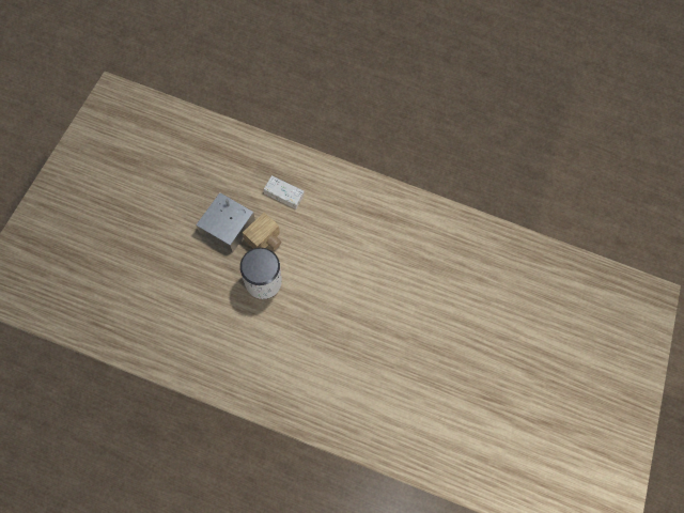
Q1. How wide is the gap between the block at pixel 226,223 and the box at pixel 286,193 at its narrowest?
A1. around 6.1 centimeters

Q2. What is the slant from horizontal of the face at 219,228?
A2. around 0 degrees

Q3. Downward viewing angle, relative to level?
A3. around 71 degrees

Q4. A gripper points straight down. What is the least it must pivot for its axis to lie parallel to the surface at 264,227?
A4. around 90 degrees

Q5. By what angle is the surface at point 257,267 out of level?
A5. around 0 degrees

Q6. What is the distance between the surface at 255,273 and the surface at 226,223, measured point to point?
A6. around 15.3 centimeters

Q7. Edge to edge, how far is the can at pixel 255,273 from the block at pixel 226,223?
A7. around 5.2 centimeters

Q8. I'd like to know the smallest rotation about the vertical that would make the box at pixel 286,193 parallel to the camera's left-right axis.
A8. around 26 degrees

